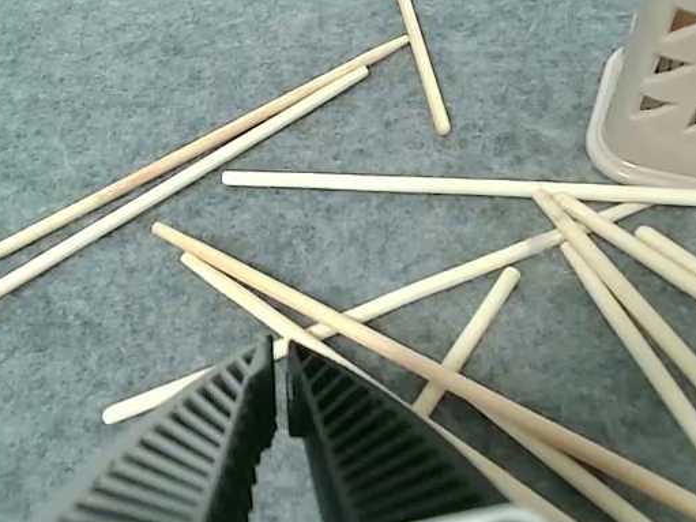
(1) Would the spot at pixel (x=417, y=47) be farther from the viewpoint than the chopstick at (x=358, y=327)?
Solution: Yes
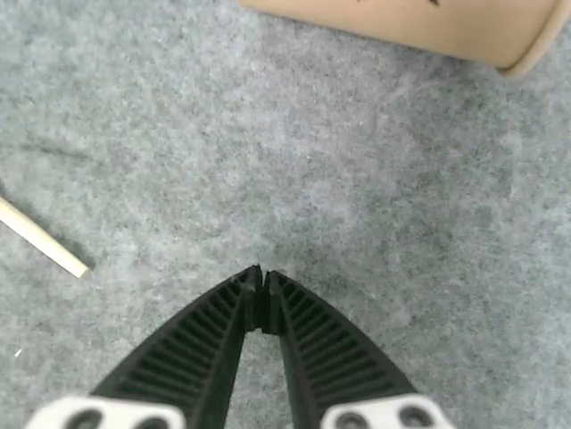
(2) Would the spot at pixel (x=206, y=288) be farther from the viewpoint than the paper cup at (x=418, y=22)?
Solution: Yes
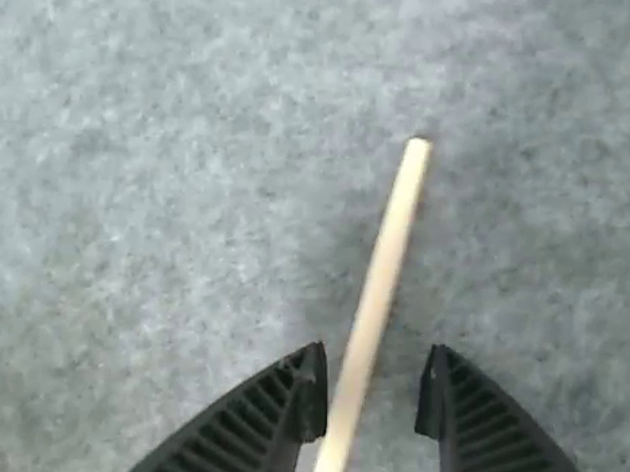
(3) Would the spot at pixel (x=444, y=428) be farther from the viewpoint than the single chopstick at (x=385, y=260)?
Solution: No
